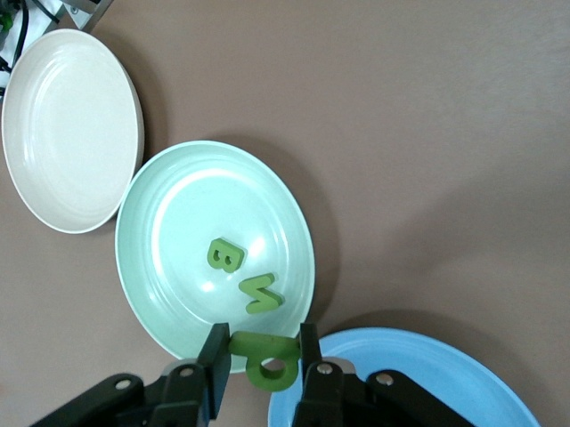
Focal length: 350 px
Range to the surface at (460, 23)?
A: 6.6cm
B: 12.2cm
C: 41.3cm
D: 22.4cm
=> D
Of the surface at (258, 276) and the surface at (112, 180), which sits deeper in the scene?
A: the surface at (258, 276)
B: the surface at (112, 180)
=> B
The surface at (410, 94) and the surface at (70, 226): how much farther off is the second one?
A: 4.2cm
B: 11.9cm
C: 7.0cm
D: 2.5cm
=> B
